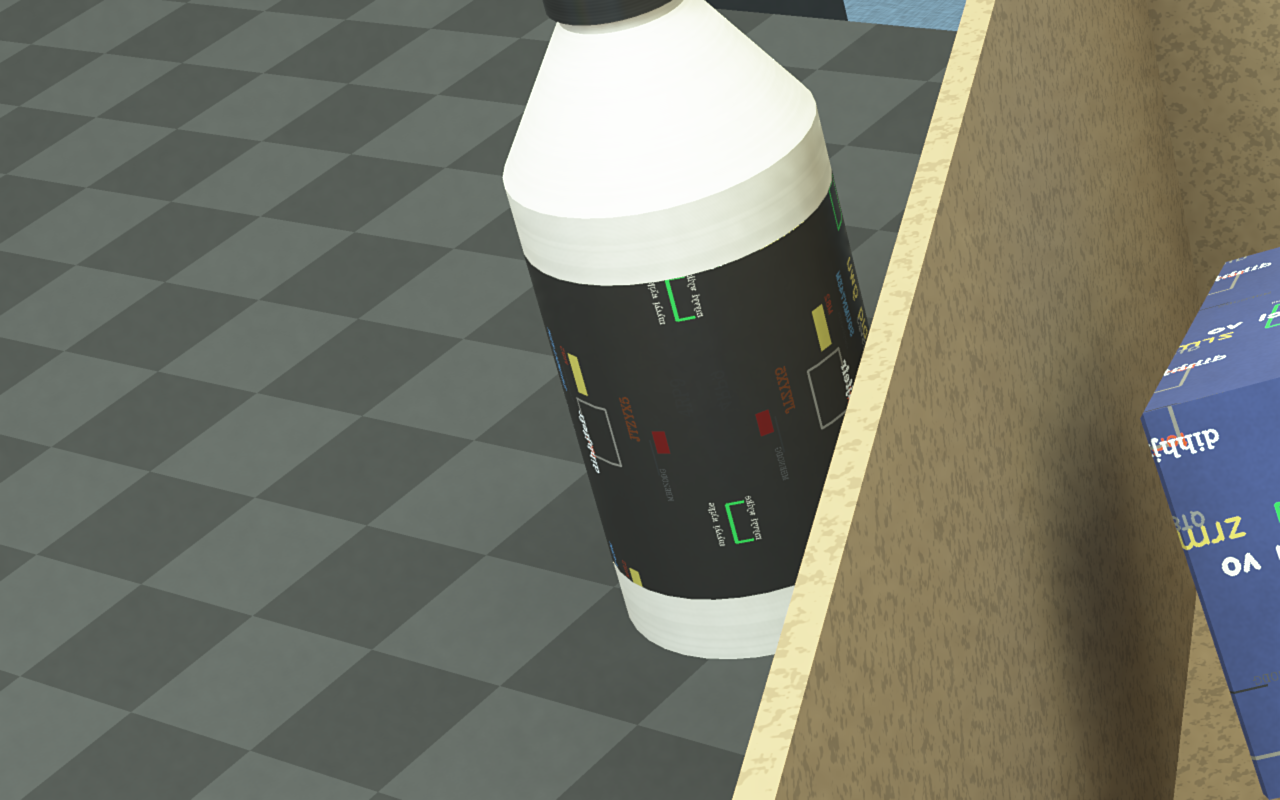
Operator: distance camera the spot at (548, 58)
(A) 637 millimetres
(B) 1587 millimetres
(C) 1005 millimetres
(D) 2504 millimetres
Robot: (A) 637 millimetres
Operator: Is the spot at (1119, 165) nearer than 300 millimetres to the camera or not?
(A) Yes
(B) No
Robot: (B) No
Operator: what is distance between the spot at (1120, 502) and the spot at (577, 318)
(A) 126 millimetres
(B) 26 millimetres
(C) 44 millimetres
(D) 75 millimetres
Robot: (A) 126 millimetres
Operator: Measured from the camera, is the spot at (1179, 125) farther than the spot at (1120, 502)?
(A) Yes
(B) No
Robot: (A) Yes
